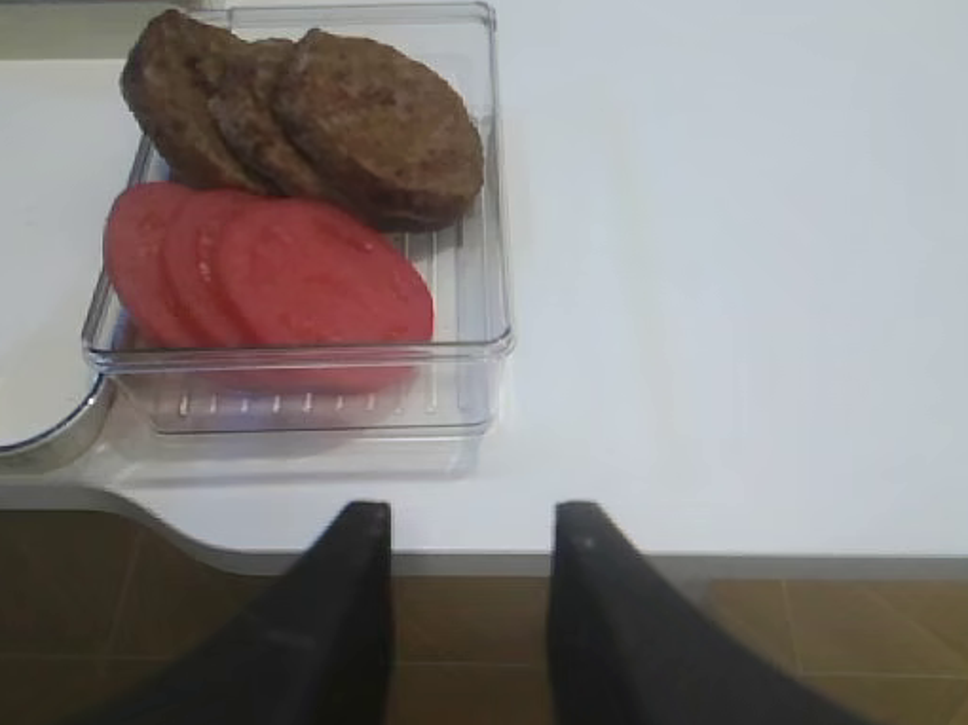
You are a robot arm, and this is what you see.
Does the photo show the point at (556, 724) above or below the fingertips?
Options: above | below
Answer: below
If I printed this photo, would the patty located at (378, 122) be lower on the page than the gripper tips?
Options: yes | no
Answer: no
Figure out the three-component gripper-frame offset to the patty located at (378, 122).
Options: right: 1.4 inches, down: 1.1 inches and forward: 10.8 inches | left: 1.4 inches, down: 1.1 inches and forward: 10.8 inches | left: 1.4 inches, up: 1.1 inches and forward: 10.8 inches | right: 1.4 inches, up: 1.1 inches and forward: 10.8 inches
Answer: left: 1.4 inches, up: 1.1 inches and forward: 10.8 inches
